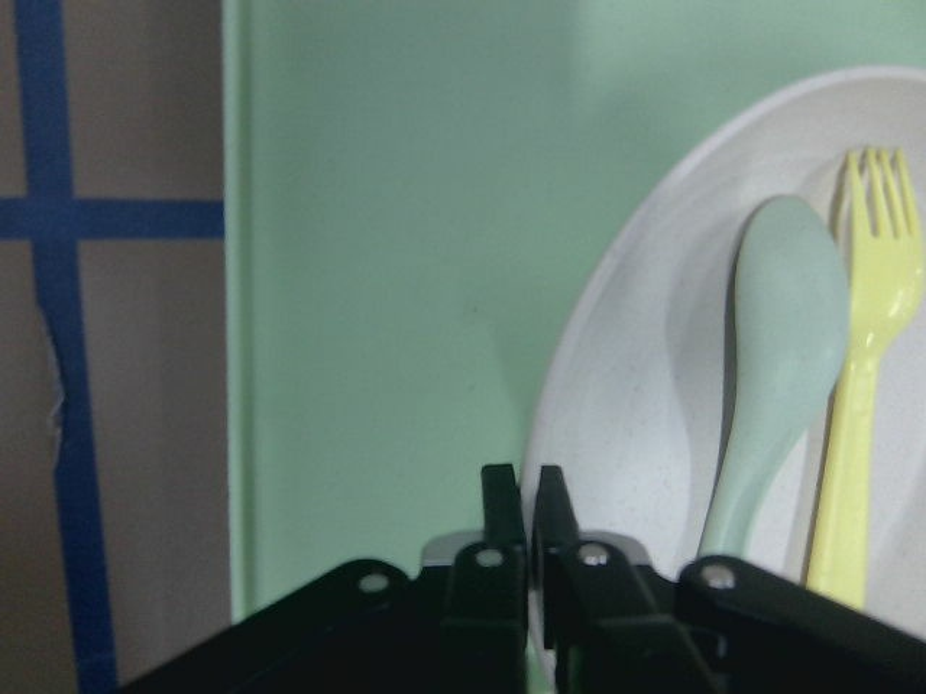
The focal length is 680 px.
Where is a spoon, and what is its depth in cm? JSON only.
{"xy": [792, 285], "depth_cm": 17.6}
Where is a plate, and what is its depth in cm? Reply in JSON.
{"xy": [628, 418], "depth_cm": 17.6}
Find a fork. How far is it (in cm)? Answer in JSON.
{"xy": [886, 266], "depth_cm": 18.9}
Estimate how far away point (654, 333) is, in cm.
17.4
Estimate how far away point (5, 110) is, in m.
0.169
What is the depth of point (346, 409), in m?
0.217
